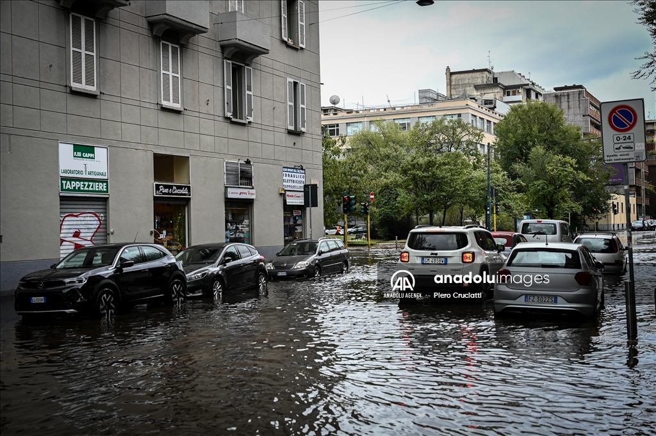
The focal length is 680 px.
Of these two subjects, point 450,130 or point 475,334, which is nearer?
point 475,334

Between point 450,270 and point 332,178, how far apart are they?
30.9 m

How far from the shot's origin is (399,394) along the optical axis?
725 cm

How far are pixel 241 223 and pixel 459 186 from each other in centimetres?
2570

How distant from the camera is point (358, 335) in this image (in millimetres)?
11430

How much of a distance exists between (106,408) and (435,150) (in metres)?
70.1

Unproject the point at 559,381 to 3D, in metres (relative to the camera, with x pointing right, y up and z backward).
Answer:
(2.64, -1.86, -7.75)

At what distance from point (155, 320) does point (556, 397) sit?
354 inches

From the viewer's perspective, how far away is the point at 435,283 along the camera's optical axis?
1515 centimetres

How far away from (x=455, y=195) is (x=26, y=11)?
123ft

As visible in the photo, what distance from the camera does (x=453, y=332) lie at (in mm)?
11531

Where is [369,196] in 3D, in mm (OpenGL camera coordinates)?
(3076, 1621, -50531)

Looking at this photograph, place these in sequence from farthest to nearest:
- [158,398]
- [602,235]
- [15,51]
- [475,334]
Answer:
[602,235]
[15,51]
[475,334]
[158,398]

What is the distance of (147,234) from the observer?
2420 centimetres

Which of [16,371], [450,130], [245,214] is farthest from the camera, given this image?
[450,130]

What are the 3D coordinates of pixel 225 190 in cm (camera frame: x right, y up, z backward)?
(-429, 115, -2831)

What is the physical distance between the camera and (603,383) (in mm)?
7602

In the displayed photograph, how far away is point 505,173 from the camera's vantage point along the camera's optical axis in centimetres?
6022

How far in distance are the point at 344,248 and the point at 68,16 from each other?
13118mm

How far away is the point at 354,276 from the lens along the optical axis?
81.1ft

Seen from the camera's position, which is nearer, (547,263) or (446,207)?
(547,263)

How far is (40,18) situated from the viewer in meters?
20.4

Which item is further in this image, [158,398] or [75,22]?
[75,22]
